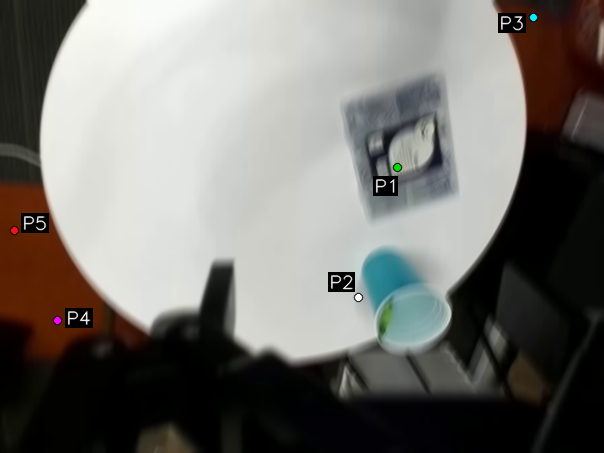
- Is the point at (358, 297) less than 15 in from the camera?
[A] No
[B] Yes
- [A]
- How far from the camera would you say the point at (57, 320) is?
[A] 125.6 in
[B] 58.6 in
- [B]
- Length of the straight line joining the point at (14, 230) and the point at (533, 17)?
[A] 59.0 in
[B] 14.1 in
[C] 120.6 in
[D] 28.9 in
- [A]
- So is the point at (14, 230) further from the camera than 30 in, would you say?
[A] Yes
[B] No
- [A]
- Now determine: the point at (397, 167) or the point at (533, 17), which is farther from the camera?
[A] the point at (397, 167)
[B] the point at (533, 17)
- [B]
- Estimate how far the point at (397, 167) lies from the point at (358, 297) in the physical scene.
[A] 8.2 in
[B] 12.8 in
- [A]
